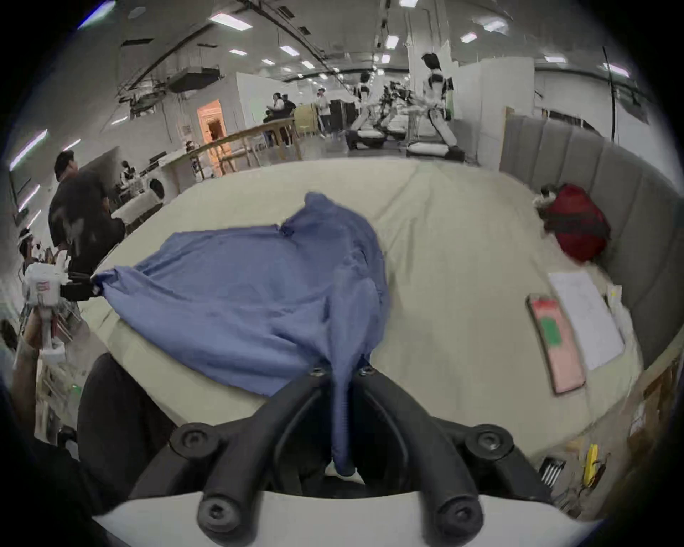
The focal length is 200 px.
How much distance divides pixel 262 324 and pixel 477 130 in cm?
354.5

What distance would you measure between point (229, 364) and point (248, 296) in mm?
95

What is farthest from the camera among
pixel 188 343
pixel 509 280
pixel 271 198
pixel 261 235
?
pixel 271 198

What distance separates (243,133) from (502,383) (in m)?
2.283

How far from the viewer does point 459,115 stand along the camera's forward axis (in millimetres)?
2150

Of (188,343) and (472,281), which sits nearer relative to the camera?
(188,343)

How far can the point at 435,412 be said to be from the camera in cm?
16.4

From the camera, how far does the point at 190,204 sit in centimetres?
77.9

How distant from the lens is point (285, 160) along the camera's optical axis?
172.6 cm

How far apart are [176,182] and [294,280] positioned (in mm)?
2899

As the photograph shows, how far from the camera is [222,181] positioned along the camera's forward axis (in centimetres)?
99.2

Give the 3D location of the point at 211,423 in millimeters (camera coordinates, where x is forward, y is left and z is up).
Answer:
(166, 158, -182)

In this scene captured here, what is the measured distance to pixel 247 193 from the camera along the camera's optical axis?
2.296 feet

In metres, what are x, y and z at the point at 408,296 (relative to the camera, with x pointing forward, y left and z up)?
(0.275, -0.094, -0.032)

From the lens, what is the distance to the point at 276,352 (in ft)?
0.576

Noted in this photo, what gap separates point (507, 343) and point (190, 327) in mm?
431

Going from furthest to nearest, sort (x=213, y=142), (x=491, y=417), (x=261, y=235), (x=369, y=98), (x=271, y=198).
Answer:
(x=369, y=98)
(x=213, y=142)
(x=271, y=198)
(x=261, y=235)
(x=491, y=417)

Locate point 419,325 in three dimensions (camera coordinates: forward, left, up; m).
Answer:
(0.241, -0.099, -0.066)

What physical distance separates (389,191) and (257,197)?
45.5 centimetres

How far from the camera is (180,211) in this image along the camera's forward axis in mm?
743

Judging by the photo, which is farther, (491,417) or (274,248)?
(274,248)

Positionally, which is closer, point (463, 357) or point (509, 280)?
point (463, 357)

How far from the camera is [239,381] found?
0.166 meters
